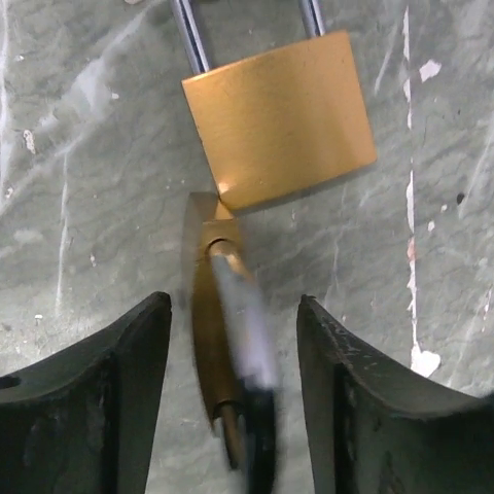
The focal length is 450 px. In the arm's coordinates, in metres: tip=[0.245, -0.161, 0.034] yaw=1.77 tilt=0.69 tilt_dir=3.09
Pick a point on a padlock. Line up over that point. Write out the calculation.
Padlock: pixel (276, 103)
Spot straight below the gripper: (223, 280)
Gap right in the picture ≈ 0.014 m
Gap up in the picture ≈ 0.064 m
Picture right, in the arm's axes = (cos(yaw), sin(yaw)) = (cos(1.77), sin(1.77)) = (-0.198, 0.980)
Picture up, in the arm's axes = (-sin(yaw), cos(yaw)) = (-0.980, -0.198)
Move = gap right × picture right + gap up × picture up = 0.014 × (-0.198, 0.980) + 0.064 × (-0.980, -0.198) = (-0.065, 0.001) m
New position = tip + move = (0.245, -0.161) + (-0.065, 0.001) = (0.180, -0.160) m
Distance to move = √((-0.065)² + 0.001²) = 0.065 m
Lined up before the move (within 0.02 m)? 0.065 ≥ 0.02, so no
